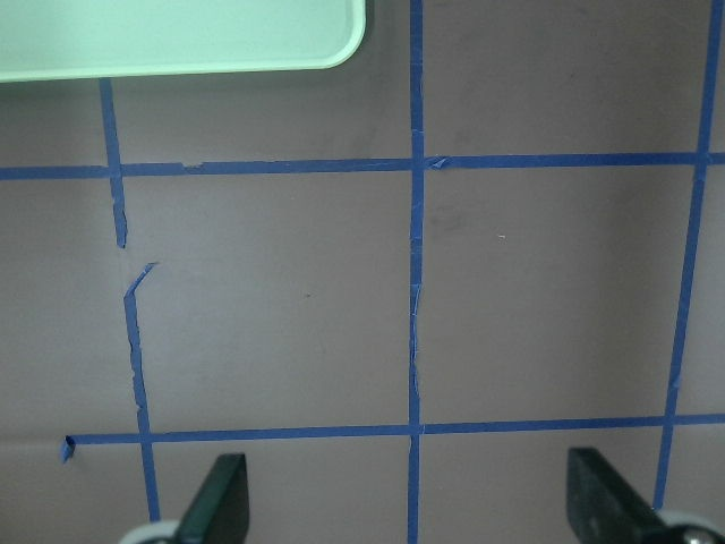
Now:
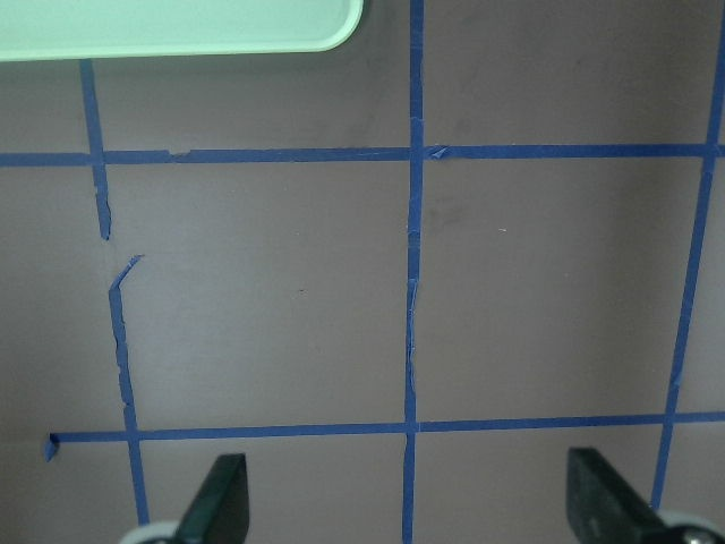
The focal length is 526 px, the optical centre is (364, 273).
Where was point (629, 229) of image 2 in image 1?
[624, 235]
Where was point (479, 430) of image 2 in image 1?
[482, 432]
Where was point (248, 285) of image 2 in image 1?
[257, 290]
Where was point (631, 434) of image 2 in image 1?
[632, 436]
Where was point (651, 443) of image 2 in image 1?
[652, 445]
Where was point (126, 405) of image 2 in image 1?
[139, 407]
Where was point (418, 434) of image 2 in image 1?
[422, 436]
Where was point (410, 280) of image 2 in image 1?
[413, 285]
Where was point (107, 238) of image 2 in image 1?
[122, 246]
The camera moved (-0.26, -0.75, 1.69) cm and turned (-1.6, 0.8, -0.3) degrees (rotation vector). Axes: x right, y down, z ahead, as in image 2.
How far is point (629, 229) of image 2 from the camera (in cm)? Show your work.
Match in image 1: (624, 235)
Lens distortion: small
Corrected for the turn = (624, 235) rotated by (1.6, -0.8, 0.3) degrees = (616, 222)
Parallax in x = 616 - 629 = -13 px
Pixels from centre = 616 - 364 = 252 px
Depth = (focal length × move right - pixels from centre × move ahead) / parallax = (526 × (-0.26) - 252 × 1.69) / (-13) = (-136.76 - 425.88) / (-13) = -562.64 / (-13) = 43.3 cm
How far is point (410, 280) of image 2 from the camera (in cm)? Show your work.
Match in image 1: (413, 285)
Lens distortion: small
Corrected for the turn = (413, 285) rotated by (1.6, -0.8, 0.3) degrees = (406, 271)
Parallax in y = 271 - 280 = -9 px, too small to triangulate
Depth by eye ≈ 43.8 cm
